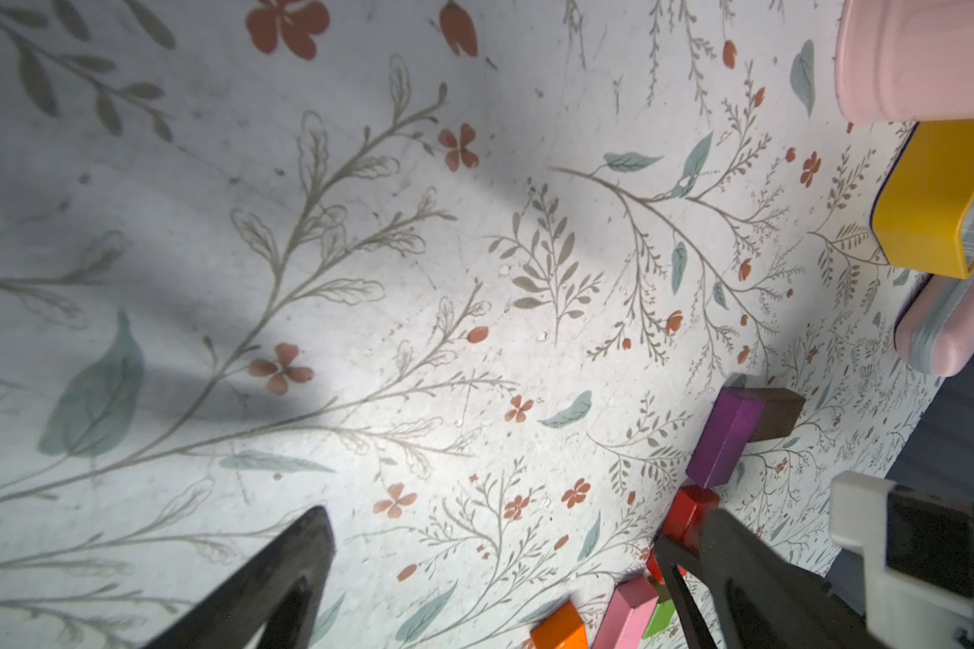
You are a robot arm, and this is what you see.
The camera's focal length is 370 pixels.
The camera's distance to the purple block seen at 736,409 comes out to 22 cm.
For the fingertips to be even with the red block seen at 695,500, the arm must advance 10 cm.
From the look of it, the dark brown block seen at 784,405 is 24 cm from the camera.
Laterally, the red block seen at 695,500 lies away from the gripper tips by 11 cm right.
The lateral move that lines the hand up with the purple block seen at 736,409 is 13 cm right.
